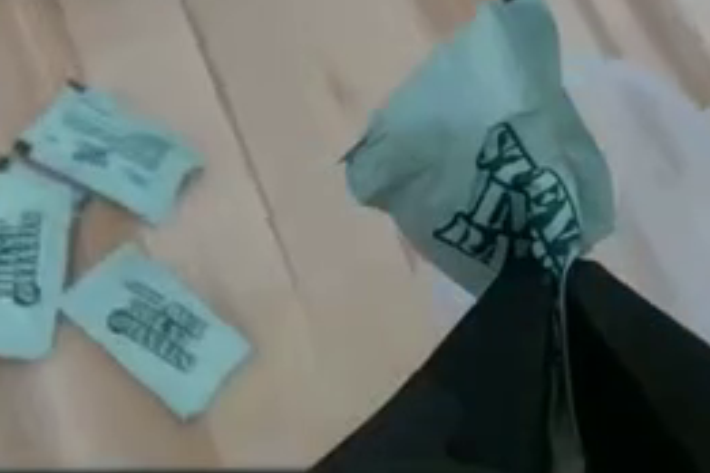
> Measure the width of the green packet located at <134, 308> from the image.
3.3 centimeters
